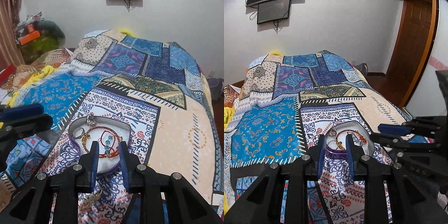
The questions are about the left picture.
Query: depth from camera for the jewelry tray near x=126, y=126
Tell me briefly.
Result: About 19.5 centimetres.
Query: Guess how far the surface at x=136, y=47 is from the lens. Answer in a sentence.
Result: I'd say 62.4 centimetres.
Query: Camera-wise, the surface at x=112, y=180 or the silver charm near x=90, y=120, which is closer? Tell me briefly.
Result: The surface at x=112, y=180, I think.
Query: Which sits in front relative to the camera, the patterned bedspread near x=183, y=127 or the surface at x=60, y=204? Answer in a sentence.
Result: That would be the surface at x=60, y=204.
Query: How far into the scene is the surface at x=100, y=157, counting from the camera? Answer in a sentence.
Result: I'd say 16.2 centimetres.
